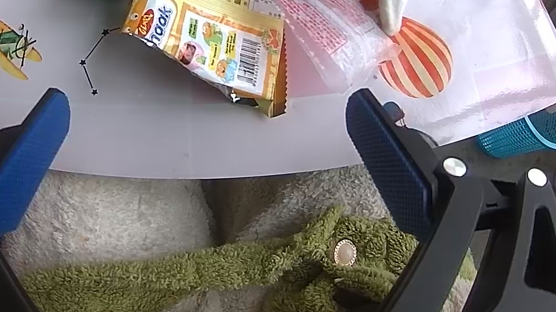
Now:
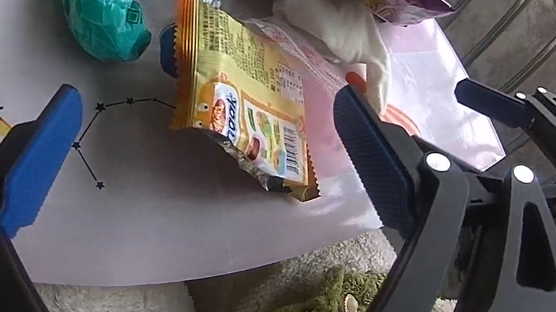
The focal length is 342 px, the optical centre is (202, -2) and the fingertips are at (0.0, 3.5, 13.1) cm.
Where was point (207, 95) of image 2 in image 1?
[139, 6]
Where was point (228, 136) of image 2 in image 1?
[153, 39]
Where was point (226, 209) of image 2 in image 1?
[192, 117]
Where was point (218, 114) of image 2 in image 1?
[146, 21]
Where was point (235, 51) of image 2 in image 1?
out of view
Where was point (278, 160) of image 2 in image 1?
[224, 69]
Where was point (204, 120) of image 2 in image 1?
[132, 26]
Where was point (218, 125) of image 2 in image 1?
[143, 30]
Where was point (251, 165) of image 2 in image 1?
[192, 71]
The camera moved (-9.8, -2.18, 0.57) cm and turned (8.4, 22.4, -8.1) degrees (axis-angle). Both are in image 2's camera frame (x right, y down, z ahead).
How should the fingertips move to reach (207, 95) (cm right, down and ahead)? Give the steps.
In image 1: (139, 6)
Lens distortion: small
With the camera's turn undone = (139, 6) rotated by (-8.4, -22.4, 8.1) degrees = (-25, 42)
Disparity in x = -25 - 207 = -232 px
Pixels from centre = -25 - 202 = -227 px
Depth = (focal length * move right - pixels from centre * move ahead) / disparity = (342 * (-9.8) - (-227) * 0.57) / (-232) = (-3351.6 - (-129.39)) / (-232) = -3222.21 / (-232) = 13.9 cm
Right of the camera = (x - centre x) * depth / focal length = (207 - 202) * 13.9 / 342 = 0.2 cm
Down from the camera = (y - centre y) * depth / focal length = (95 - (-2)) * 13.9 / 342 = 3.9 cm
Offset = (right, down, depth) - fingertips = (0.2, 3.9, 13.9) - (0.0, 3.5, 13.1) = (0.2, 0.4, 0.8) cm
Would the fingertips close on that exact spot? maybe
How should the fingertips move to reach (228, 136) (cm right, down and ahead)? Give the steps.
In image 1: (153, 39)
Lens distortion: small
With the camera's turn undone = (153, 39) rotated by (-8.4, -22.4, 8.1) degrees = (-15, 83)
Disparity in x = -15 - 228 = -243 px
Pixels from centre = -15 - 202 = -217 px
Depth = (focal length * move right - pixels from centre * move ahead) / disparity = (342 * (-9.8) - (-217) * 0.57) / (-243) = (-3351.6 - (-123.69)) / (-243) = -3227.91 / (-243) = 13.3 cm
Right of the camera ~ 1.1 cm
Down from the camera ~ 5.7 cm
Offset = (right, down, depth) - fingertips = (1.1, 5.7, 13.3) - (0.0, 3.5, 13.1) = (1.1, 2.2, 0.2) cm
Would the fingertips close on that exact spot? no
